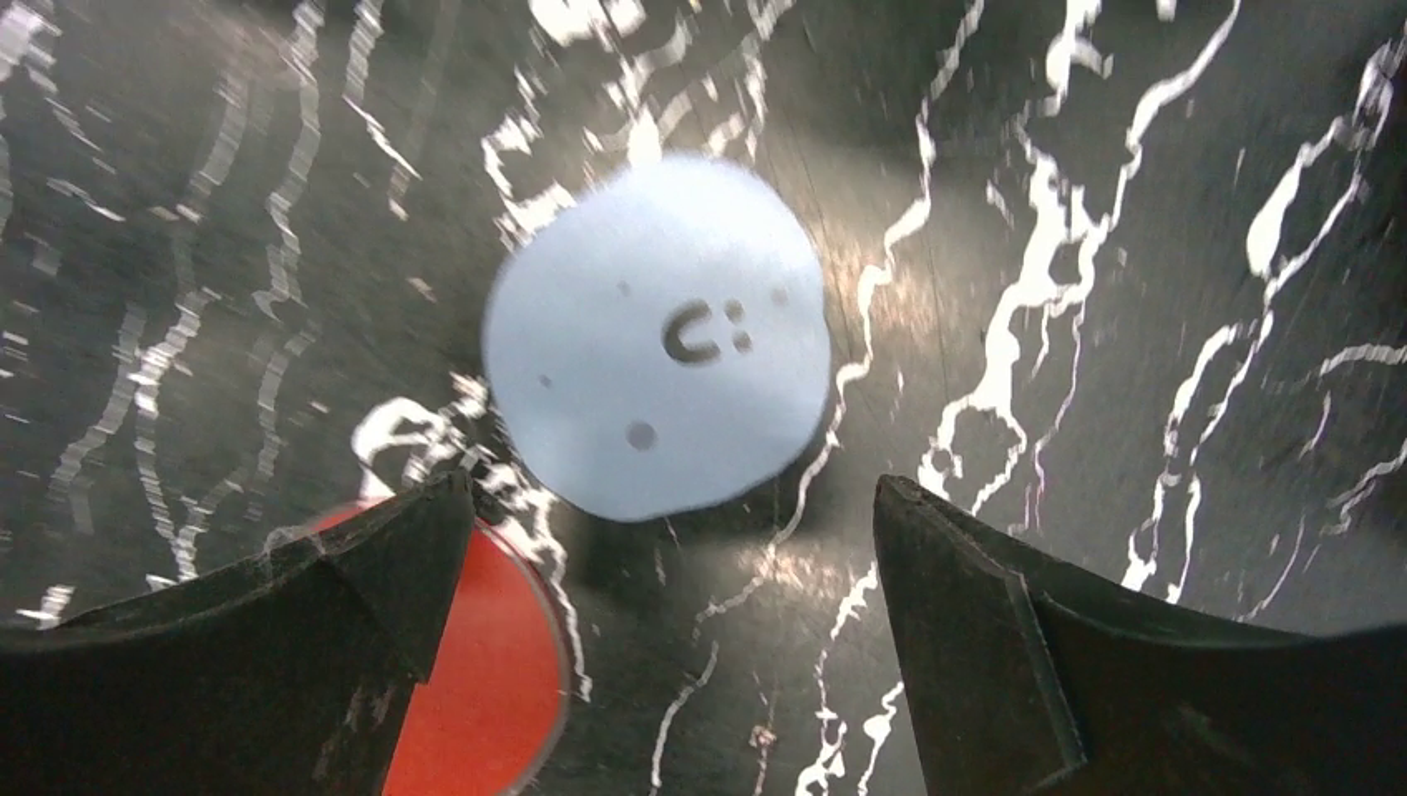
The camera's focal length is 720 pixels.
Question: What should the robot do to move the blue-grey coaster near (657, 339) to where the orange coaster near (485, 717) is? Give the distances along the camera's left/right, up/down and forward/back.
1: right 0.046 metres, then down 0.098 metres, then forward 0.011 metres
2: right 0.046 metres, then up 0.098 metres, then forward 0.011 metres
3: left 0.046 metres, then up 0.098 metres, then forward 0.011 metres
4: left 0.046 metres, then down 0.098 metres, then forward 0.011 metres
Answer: 4

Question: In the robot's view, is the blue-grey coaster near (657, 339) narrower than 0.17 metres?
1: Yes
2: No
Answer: 1

